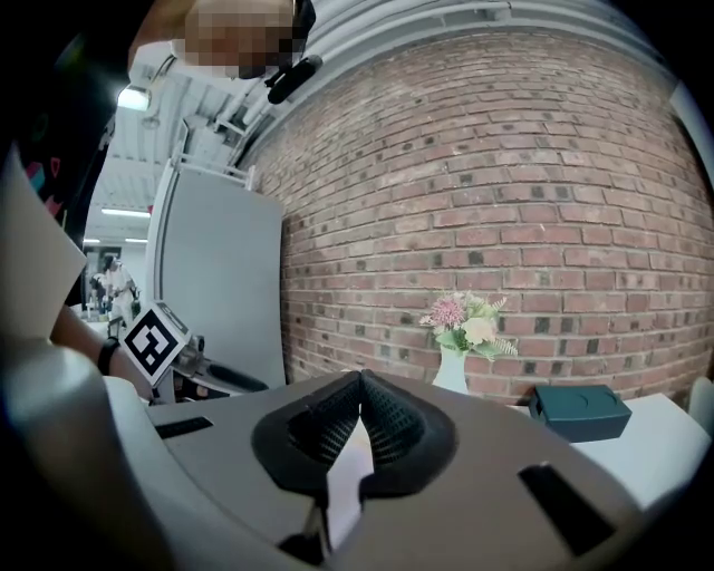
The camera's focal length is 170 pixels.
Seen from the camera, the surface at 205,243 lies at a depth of 50.3 centimetres.
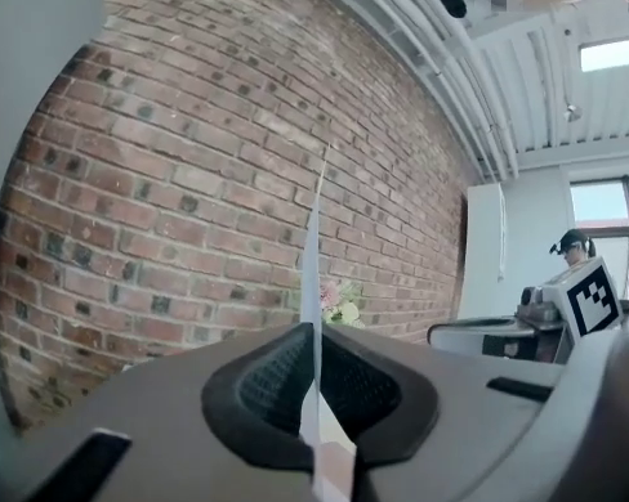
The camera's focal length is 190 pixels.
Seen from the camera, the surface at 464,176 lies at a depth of 154.7 centimetres.
